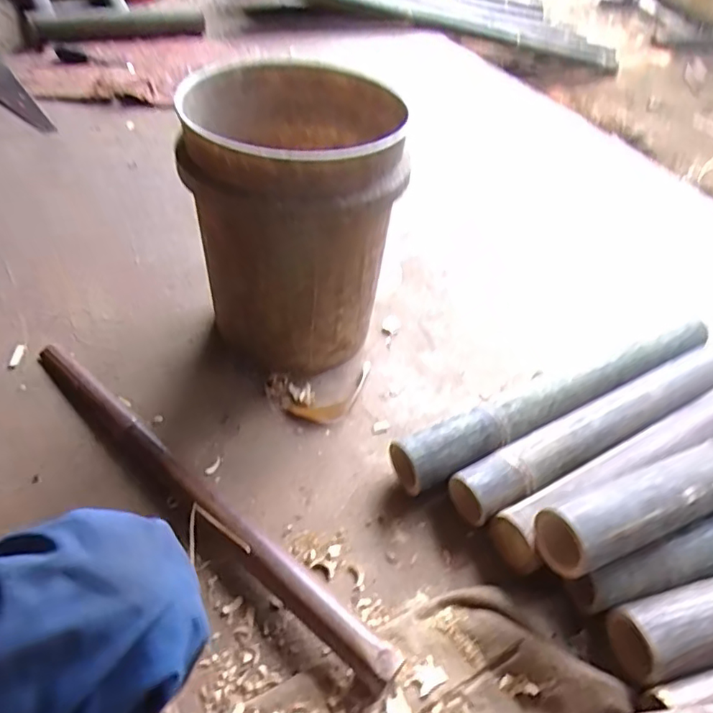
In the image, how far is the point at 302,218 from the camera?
0.692 metres

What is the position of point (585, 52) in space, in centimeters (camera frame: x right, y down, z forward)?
(90.5, -120.3, 223.6)

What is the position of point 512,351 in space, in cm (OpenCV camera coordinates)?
(25.7, -0.9, 93.4)

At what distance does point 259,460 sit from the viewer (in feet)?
2.560

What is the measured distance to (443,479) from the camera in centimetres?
73.6

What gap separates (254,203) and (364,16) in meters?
1.326

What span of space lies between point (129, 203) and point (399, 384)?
0.724 metres

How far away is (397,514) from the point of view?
0.738 m

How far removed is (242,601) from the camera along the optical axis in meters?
0.647

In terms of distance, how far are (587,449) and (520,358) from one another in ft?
0.668

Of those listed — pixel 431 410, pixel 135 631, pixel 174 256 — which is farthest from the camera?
pixel 174 256

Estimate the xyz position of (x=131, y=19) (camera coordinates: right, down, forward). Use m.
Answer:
(-0.644, -0.967, 1.622)

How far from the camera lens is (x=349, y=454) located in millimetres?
798

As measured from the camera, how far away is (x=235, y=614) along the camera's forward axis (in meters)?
0.638

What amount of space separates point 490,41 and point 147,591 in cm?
240.4

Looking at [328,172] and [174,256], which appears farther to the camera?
[174,256]

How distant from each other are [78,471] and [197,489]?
0.169m

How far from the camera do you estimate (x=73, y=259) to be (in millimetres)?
1212

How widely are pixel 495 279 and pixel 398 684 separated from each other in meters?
0.732

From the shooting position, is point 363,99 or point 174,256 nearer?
point 363,99

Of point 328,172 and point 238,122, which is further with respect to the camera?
point 238,122

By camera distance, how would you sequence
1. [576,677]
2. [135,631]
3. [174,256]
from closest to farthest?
[135,631] < [576,677] < [174,256]

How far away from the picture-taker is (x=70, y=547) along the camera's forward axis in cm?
36.4
